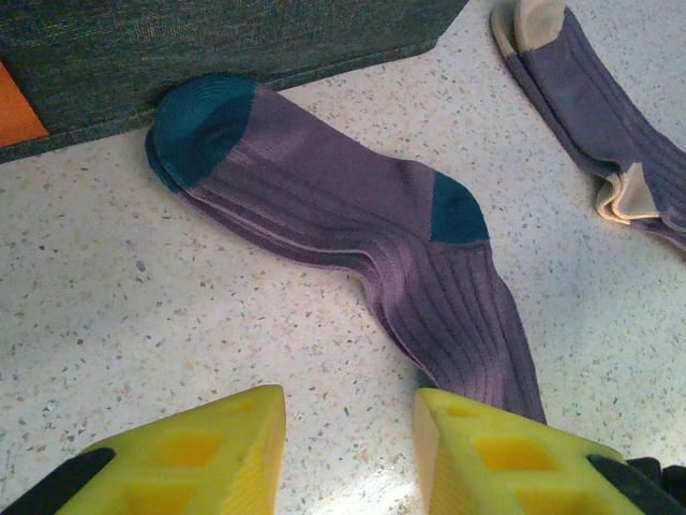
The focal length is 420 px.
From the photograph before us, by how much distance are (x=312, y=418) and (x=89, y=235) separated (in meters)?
0.139

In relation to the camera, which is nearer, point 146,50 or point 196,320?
point 146,50

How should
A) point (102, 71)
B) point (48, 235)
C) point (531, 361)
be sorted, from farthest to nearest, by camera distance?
point (531, 361) → point (48, 235) → point (102, 71)

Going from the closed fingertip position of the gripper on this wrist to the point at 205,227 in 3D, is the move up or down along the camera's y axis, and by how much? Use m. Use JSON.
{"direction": "up", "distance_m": 0.049}

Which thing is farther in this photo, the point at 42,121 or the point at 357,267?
the point at 357,267

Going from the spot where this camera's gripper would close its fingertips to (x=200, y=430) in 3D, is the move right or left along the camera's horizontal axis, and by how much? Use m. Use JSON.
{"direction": "left", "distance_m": 0.025}

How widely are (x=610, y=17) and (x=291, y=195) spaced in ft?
1.105

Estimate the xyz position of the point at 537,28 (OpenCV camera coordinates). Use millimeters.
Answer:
(139, -163, 294)

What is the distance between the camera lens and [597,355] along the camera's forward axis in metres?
0.278

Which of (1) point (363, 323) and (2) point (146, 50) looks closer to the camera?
(2) point (146, 50)

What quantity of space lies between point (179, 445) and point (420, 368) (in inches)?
7.05

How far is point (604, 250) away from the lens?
0.979 feet

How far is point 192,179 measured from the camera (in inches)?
7.76

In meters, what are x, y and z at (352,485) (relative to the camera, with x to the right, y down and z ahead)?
(0.005, 0.115, 0.210)

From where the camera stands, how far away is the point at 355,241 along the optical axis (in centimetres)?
21.9

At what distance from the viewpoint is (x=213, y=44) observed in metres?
0.178

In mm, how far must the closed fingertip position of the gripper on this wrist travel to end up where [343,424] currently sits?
132

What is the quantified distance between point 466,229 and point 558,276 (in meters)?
0.086

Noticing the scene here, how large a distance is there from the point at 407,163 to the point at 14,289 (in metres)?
0.203

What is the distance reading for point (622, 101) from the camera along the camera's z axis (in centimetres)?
31.8

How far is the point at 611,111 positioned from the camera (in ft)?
1.022

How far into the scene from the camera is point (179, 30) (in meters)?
0.161

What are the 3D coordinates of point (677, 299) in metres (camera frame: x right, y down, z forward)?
(0.255, 0.033, 0.314)

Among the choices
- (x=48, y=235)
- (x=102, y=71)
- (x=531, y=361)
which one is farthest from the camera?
(x=531, y=361)

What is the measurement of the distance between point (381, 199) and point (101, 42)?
0.475 ft

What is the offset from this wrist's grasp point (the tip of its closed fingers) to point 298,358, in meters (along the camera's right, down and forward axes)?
(-0.024, 0.018, 0.120)

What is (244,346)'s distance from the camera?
206mm
